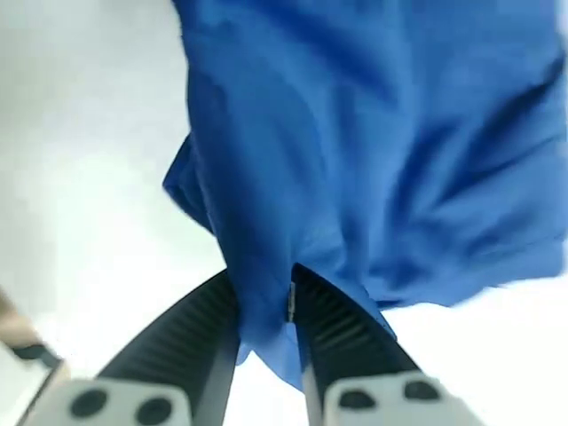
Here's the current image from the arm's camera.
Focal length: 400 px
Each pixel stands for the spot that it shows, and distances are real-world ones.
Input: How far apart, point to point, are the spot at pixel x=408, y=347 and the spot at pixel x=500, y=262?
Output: Somewhere around 6.8 centimetres.
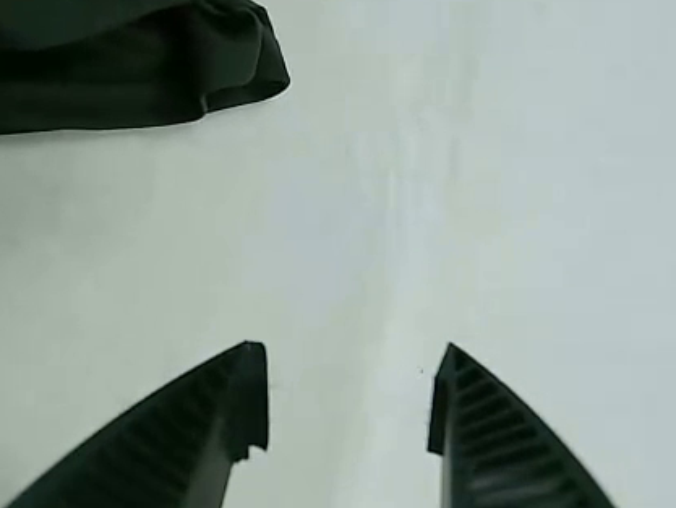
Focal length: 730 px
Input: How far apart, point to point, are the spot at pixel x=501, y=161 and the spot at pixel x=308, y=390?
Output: Somewhere around 11.6 centimetres.
